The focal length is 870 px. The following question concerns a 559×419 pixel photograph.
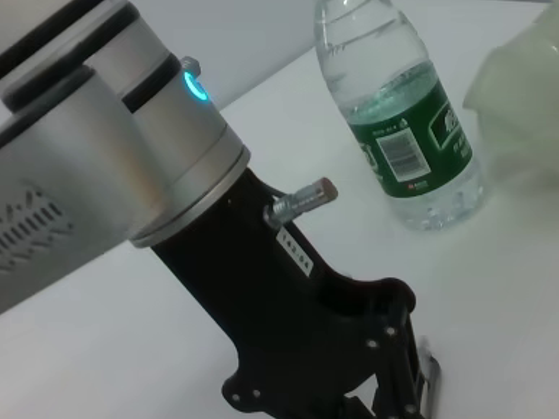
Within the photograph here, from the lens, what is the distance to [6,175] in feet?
0.885

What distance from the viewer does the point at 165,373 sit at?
54.3cm

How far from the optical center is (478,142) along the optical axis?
585 mm

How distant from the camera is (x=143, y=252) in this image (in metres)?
0.707

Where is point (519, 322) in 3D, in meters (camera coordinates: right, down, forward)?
(0.115, 0.055, 0.421)

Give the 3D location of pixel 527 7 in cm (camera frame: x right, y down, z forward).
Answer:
(21.2, -17.2, 73.3)

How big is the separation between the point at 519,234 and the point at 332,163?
0.218 meters

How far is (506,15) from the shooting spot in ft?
2.443

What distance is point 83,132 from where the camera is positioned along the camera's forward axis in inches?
10.43

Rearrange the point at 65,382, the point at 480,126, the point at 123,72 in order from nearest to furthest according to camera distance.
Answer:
the point at 123,72 → the point at 480,126 → the point at 65,382

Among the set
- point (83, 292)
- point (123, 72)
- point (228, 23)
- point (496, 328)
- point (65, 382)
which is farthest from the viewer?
point (228, 23)

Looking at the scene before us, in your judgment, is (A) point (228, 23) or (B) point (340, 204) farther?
(A) point (228, 23)

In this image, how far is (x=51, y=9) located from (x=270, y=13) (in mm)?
638

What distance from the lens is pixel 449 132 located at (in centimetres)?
49.5

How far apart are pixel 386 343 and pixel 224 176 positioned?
9.2 cm

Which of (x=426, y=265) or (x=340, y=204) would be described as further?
(x=340, y=204)

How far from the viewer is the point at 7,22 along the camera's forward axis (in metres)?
0.284

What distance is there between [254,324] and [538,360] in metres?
0.139

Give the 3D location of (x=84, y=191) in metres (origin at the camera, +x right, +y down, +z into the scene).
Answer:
(-0.059, -0.006, 0.268)

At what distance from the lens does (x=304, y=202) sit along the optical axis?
0.331m

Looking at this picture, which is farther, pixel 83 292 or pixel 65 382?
pixel 83 292

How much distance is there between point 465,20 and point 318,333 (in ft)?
1.676

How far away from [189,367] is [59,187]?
0.938 ft
